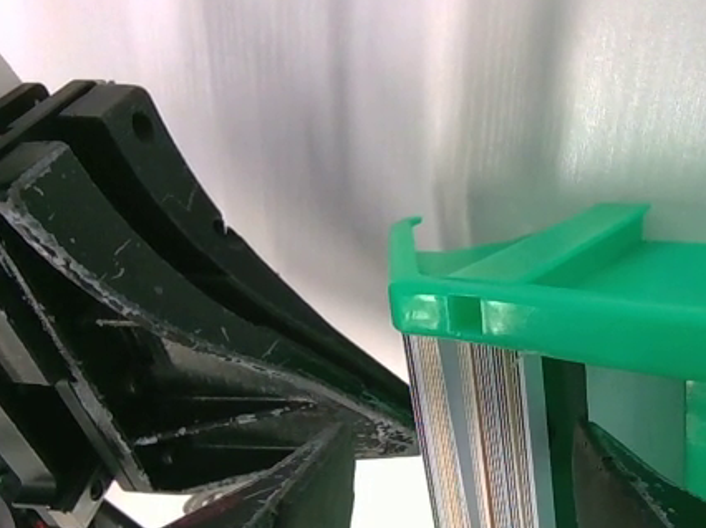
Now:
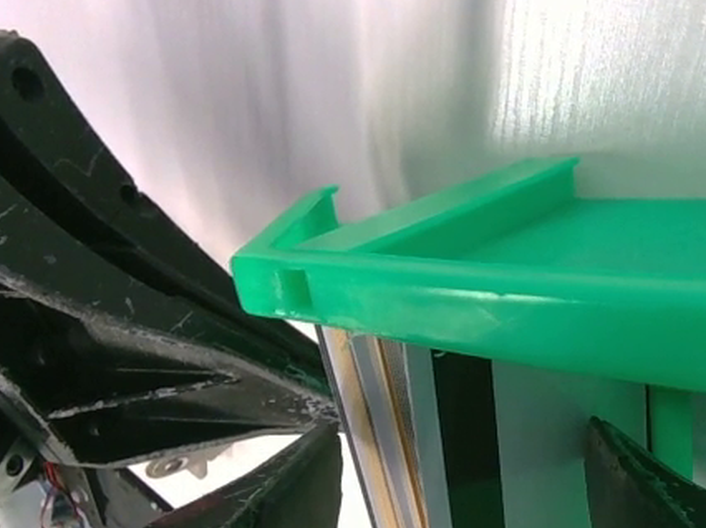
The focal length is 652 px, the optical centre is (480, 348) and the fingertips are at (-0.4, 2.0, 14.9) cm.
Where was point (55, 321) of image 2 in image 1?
[143, 351]
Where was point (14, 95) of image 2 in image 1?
[133, 137]
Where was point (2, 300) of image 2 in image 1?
[109, 329]
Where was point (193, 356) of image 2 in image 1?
[276, 383]
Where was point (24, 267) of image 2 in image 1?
[138, 297]
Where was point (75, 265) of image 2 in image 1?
[178, 296]
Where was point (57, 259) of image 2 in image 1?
[163, 289]
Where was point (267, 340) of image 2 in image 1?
[344, 367]
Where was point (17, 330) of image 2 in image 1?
[114, 359]
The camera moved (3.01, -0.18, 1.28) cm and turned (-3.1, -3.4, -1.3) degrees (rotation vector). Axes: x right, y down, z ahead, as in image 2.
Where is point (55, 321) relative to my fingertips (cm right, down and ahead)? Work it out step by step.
Match in image 1: (143, 351)
Lens distortion: small
With the camera's turn undone = (143, 351) rotated by (3.1, 3.4, 1.3) degrees = (191, 309)
Disparity in x = 191 - 55 = 136 px
Pixels from centre = 191 - 480 = -289 px
Depth = (focal length × move right - pixels from centre × move ahead) / disparity = (652 × 3.01 - (-289) × 1.28) / 136 = (1962.52 - (-369.92)) / 136 = 2332.44 / 136 = 17.2 cm
Right of the camera ≈ -11.4 cm
Down from the camera ≈ -0.7 cm
Offset = (right, down, depth) - fingertips = (-11.4, -0.7, 17.2) - (-0.4, 2.0, 14.9) = (-11.0, -2.7, 2.3) cm
Between the fingers? no
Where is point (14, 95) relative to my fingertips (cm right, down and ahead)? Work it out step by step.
Match in image 1: (133, 137)
Lens distortion: small
With the camera's turn undone = (133, 137) rotated by (3.1, 3.4, 1.3) degrees = (180, 97)
Disparity in x = 180 - 14 = 166 px
Pixels from centre = 180 - 480 = -300 px
Depth = (focal length × move right - pixels from centre × move ahead) / disparity = (652 × 3.01 - (-300) × 1.28) / 166 = (1962.52 - (-384)) / 166 = 2346.52 / 166 = 14.1 cm
Right of the camera ≈ -10.2 cm
Down from the camera ≈ -5.6 cm
Offset = (right, down, depth) - fingertips = (-10.2, -5.6, 14.1) - (-0.4, 2.0, 14.9) = (-9.8, -7.6, -0.8) cm
Between the fingers? no
